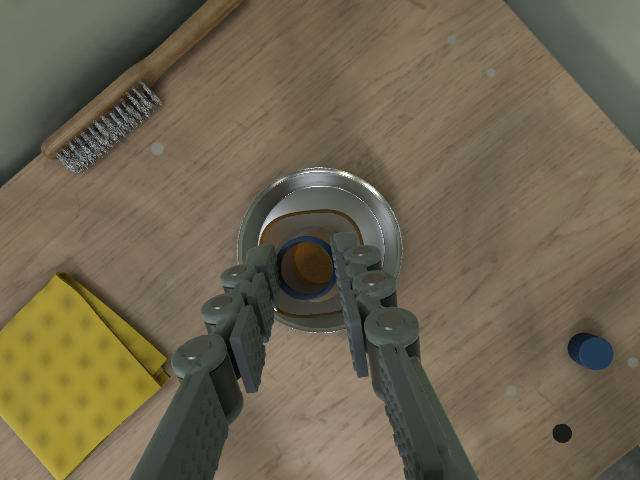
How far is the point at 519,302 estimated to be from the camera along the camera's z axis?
0.330 meters

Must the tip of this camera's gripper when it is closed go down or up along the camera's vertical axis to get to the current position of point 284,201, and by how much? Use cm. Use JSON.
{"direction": "up", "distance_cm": 5.5}

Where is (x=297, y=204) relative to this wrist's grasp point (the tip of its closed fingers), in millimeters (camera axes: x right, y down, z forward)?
(-16, -52, 181)

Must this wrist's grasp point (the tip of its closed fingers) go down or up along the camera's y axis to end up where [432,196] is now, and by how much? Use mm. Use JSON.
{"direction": "up", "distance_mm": 61}

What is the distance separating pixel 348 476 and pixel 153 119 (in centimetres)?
42.1

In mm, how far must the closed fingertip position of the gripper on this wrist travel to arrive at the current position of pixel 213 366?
66

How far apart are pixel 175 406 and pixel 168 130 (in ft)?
1.111

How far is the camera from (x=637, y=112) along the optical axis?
35.8 centimetres

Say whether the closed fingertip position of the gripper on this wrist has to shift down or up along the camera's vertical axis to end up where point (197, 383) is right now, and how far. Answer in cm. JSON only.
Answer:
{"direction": "down", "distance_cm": 1.9}

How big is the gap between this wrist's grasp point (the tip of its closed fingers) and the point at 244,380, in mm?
56

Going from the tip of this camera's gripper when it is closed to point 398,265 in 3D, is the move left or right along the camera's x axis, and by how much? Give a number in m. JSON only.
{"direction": "right", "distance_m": 0.077}

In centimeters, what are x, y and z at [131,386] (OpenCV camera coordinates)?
(-19.0, 14.8, 33.3)

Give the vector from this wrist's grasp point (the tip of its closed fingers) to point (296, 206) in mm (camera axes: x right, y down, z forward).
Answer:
(-17, -50, 181)

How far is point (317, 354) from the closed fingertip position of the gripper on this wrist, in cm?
21.4

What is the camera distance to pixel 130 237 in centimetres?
34.9

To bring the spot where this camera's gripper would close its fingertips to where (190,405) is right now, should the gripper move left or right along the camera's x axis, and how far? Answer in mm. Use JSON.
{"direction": "left", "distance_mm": 23}

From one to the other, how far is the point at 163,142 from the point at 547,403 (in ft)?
1.550

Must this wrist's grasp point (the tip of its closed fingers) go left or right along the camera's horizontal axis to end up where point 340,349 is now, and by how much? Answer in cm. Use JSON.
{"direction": "right", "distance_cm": 2.8}

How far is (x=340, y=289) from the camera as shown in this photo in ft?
0.403

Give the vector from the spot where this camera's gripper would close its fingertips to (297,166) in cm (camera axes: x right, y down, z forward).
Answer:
(-1.7, -9.3, 19.4)
